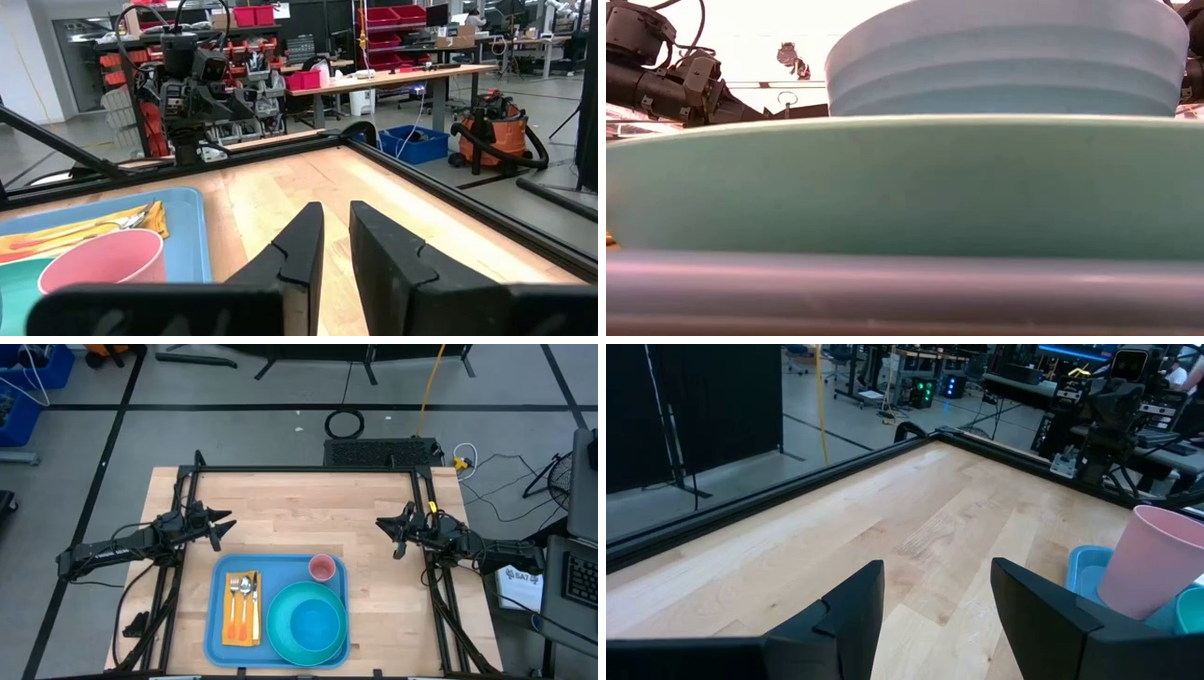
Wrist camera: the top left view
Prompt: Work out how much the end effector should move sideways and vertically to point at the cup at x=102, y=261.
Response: left by 0.171 m, down by 0.119 m

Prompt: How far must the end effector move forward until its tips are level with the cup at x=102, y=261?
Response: around 0.127 m

